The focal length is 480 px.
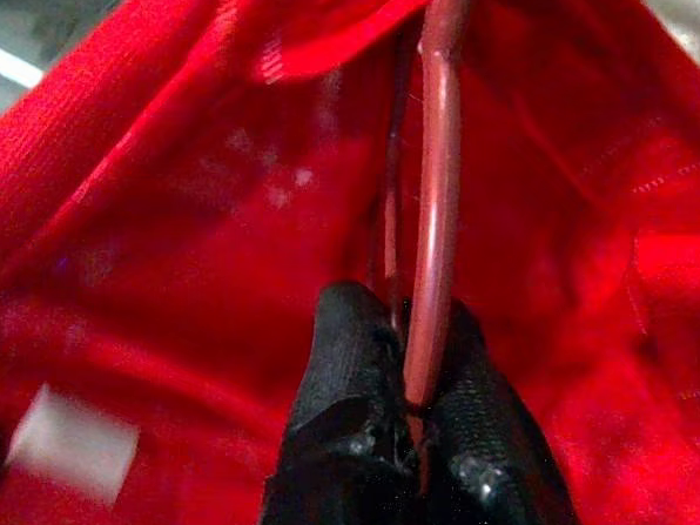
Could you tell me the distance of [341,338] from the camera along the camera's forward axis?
0.070m

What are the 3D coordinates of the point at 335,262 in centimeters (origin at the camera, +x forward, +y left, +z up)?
(12.4, 0.4, 0.0)

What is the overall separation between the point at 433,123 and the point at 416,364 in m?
0.031

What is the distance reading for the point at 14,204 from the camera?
3.38 inches

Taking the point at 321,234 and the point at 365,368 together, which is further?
the point at 321,234

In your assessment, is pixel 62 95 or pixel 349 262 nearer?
pixel 62 95

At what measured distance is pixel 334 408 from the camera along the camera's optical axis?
0.061m

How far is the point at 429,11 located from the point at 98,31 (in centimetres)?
6.0

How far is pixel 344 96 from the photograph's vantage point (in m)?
0.109

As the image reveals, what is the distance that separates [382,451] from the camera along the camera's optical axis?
0.056 metres

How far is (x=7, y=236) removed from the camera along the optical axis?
8.8 cm

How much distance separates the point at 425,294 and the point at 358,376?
1.4 centimetres

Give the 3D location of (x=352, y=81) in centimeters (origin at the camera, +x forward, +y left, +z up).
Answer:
(10.7, -0.1, 4.1)

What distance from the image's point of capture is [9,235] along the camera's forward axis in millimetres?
88

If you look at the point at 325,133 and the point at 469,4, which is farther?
the point at 325,133

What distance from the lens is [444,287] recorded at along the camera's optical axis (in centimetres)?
6.0
